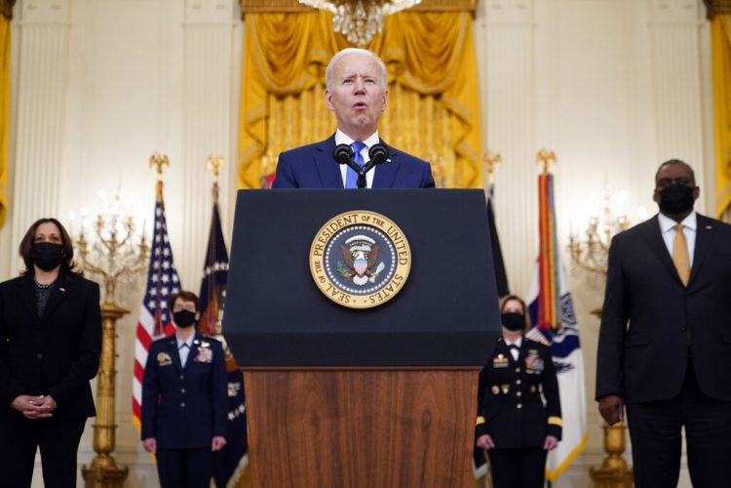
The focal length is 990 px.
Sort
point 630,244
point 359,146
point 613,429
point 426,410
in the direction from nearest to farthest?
1. point 426,410
2. point 359,146
3. point 630,244
4. point 613,429

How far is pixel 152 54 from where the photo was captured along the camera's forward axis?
32.8ft

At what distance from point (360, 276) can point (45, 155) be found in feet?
26.9

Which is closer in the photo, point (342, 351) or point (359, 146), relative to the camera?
point (342, 351)

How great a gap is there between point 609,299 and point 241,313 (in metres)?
2.50

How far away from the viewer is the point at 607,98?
9898mm

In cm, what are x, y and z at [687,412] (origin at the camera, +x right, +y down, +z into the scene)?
(132, 69, 404)

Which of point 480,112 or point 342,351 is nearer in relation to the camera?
point 342,351

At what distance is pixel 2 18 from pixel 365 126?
808 centimetres

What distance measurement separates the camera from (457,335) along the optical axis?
7.27ft

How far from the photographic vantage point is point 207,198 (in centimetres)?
967

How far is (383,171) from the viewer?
9.26 feet

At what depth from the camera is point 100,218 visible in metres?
9.02

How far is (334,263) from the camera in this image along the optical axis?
225cm

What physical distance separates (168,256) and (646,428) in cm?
578

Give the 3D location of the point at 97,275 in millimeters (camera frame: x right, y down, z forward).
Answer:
(-2525, 299, 9312)

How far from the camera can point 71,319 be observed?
16.1 feet

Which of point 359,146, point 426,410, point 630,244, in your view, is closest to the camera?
point 426,410

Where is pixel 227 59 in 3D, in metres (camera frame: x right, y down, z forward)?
(-1.39, -1.86, 9.96)

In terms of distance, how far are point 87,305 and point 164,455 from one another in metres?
2.12

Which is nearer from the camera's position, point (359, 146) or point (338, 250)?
point (338, 250)

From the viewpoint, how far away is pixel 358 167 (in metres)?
2.60

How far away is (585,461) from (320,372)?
7438 mm
